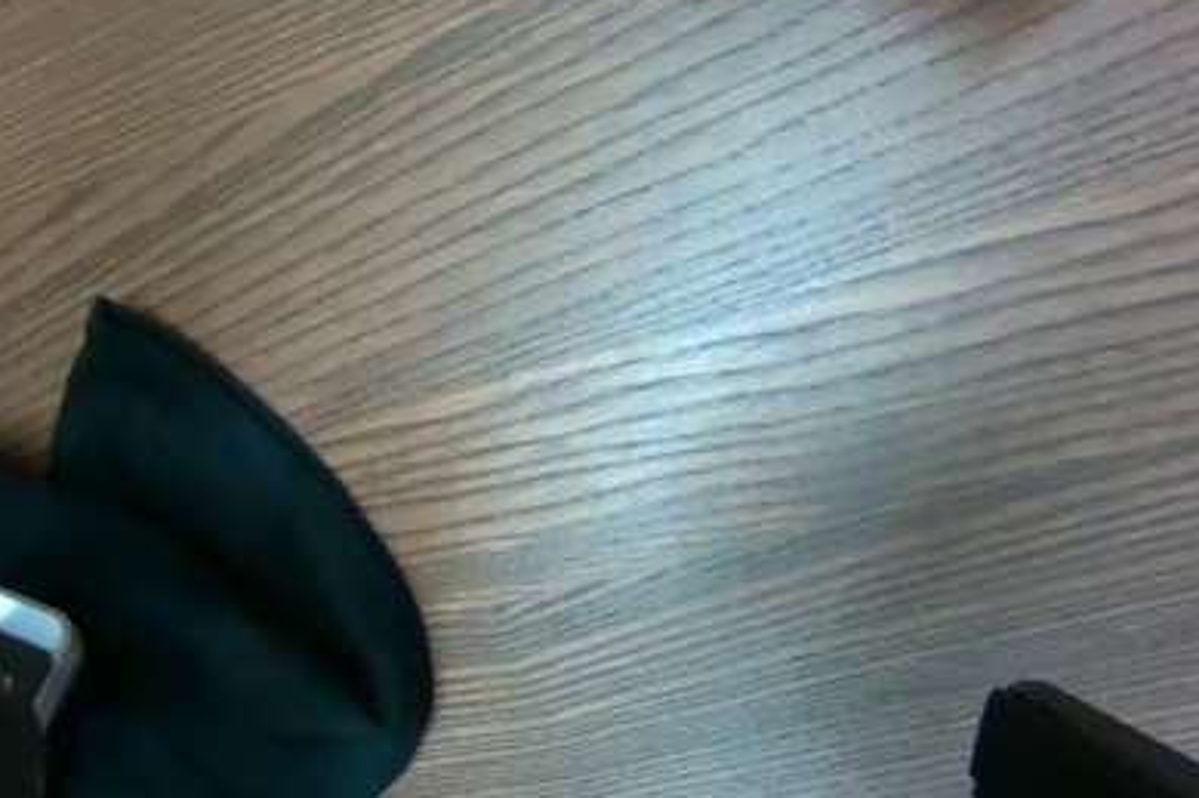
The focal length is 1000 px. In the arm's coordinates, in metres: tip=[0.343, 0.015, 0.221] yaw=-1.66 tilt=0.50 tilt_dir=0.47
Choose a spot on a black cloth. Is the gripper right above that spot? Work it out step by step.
Black cloth: pixel (189, 537)
Spot straight below the gripper: (713, 469)
Offset right in the picture ≈ -0.184 m
Offset up in the picture ≈ -0.031 m
Picture right, in the arm's axes = (cos(yaw), sin(yaw)) = (cos(-1.66), sin(-1.66)) = (-0.089, -0.996)
Picture up, in the arm's axes = (-sin(yaw), cos(yaw)) = (0.996, -0.089)
Move = offset right · picture right + offset up · picture up = -0.184 · (-0.089, -0.996) + (-0.031) · (0.996, -0.089) = (-0.015, 0.186) m
Target = tip + move = (0.343, 0.015) + (-0.015, 0.186) = (0.328, 0.201) m
Distance to move = √((-0.015)² + 0.186²) = 0.187 m
Lined up (within 0.02 m)? 0.187 ≥ 0.02, so no
